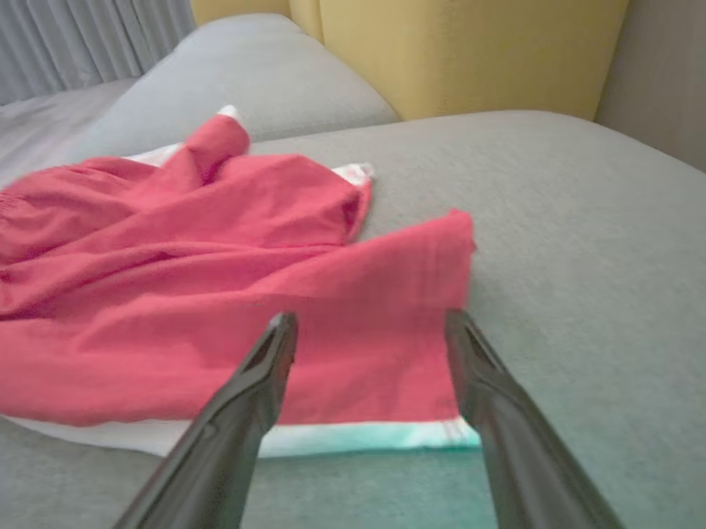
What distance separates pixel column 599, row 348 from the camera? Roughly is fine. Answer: around 16 centimetres
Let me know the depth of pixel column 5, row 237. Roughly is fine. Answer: around 21 centimetres
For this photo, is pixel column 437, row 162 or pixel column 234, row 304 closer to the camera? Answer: pixel column 234, row 304
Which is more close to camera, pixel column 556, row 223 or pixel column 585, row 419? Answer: pixel column 585, row 419
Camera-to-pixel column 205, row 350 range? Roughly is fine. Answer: around 15 centimetres
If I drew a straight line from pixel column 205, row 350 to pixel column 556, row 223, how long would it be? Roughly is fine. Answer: around 22 centimetres
